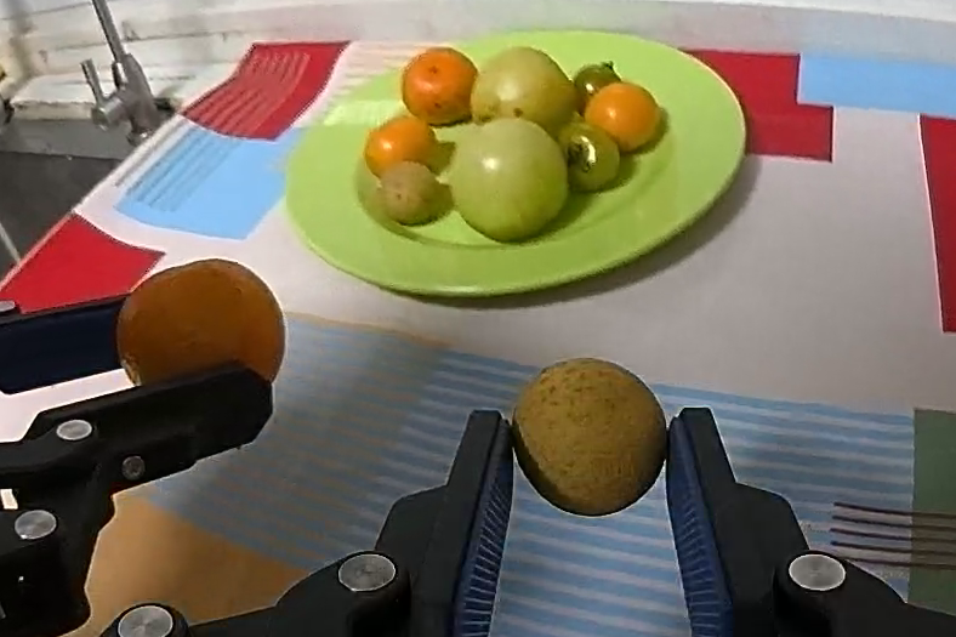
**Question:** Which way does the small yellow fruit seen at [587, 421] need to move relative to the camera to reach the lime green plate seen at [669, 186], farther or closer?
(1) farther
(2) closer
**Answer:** (1) farther

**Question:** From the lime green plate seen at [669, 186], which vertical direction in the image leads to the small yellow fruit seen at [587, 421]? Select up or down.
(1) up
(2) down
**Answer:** (2) down

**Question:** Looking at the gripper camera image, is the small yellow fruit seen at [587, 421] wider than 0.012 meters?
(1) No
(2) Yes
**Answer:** (2) Yes

